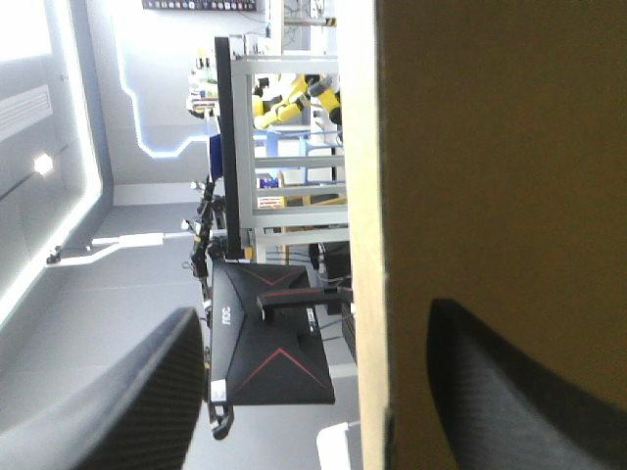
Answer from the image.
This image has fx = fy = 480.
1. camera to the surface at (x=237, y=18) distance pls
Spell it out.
five hundred forty-two centimetres
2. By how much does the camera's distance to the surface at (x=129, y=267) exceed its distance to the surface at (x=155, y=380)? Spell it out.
four hundred seventy-one centimetres
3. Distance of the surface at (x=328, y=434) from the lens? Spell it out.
two hundred twenty-six centimetres
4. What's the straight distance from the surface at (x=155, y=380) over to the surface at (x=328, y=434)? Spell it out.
two hundred forty centimetres
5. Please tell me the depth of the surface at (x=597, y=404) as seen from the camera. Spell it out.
seven centimetres
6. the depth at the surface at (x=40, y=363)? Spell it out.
three hundred seventy-three centimetres
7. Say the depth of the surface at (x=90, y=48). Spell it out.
five hundred thirty-one centimetres
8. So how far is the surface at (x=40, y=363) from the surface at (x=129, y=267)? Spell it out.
one hundred twenty-five centimetres
